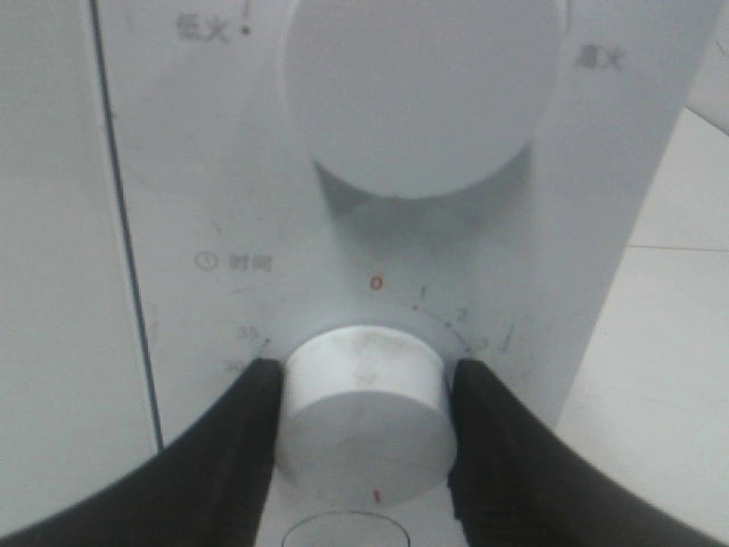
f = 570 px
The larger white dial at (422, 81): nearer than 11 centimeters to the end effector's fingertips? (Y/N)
Y
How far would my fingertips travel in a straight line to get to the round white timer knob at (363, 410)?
The round white timer knob at (363, 410) sits 14 millimeters from the gripper's fingertips.
